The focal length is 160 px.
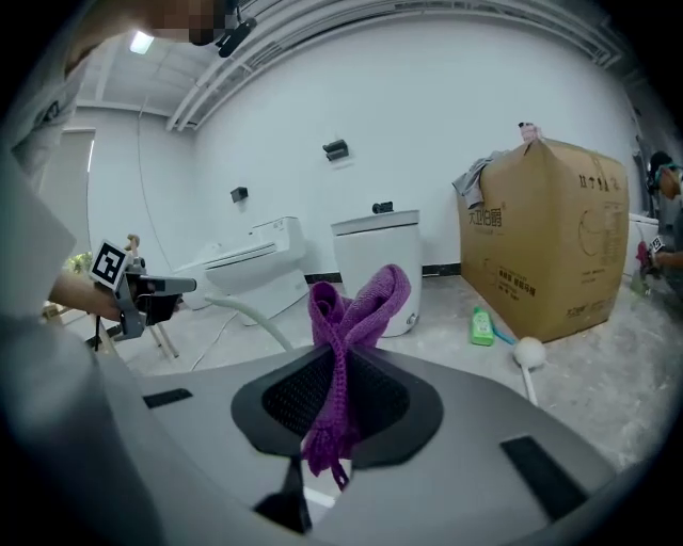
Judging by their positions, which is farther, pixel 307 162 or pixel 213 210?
pixel 213 210

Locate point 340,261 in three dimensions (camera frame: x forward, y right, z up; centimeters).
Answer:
(58.4, -0.7, 3.9)

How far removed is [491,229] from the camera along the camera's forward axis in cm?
54.7

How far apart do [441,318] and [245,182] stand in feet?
6.531

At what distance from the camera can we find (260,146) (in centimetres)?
123.1

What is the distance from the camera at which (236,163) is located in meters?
1.369

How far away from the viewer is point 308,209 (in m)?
1.285

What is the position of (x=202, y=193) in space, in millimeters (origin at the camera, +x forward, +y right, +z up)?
(1648, -1907, 1072)

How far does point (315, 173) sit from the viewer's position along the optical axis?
117.2cm

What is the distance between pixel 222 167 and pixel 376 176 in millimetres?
1780

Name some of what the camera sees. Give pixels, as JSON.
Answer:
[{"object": "purple cloth", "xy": [358, 304]}]

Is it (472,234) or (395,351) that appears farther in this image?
(472,234)

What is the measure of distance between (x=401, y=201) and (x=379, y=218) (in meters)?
0.759

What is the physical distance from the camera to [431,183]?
93.9cm

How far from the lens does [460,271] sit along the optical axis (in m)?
1.042

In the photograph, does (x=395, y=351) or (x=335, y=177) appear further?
(x=335, y=177)

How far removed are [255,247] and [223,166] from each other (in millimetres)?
1558

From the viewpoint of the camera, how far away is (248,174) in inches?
53.63
